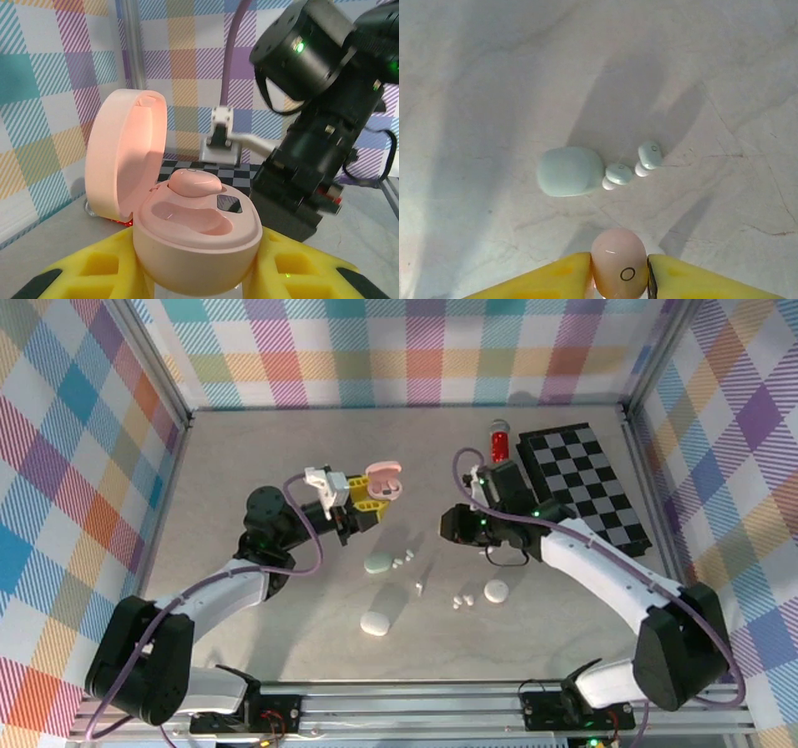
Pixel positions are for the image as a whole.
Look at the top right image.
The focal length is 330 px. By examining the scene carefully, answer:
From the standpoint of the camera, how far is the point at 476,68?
0.387 metres

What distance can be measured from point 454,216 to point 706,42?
0.342 meters

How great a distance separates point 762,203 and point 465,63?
35.6 centimetres

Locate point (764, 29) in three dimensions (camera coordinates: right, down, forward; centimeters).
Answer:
(10.7, -7.8, 20.6)

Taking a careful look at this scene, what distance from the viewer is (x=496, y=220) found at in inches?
14.03

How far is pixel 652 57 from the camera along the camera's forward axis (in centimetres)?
25.3

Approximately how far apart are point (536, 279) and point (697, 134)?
7.12 inches

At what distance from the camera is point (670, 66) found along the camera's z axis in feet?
0.800

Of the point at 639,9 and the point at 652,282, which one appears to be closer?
the point at 652,282

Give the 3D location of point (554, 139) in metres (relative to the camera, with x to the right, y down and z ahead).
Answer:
(-0.041, -0.009, 0.311)

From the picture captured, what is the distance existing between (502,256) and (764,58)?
0.999ft

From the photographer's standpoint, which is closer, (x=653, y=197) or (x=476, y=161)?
(x=653, y=197)

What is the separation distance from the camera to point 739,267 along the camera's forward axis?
21.0cm

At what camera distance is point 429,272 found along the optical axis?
43.2 centimetres

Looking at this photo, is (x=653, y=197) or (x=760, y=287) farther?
(x=653, y=197)

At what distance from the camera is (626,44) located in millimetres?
267

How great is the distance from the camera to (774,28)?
0.664 feet
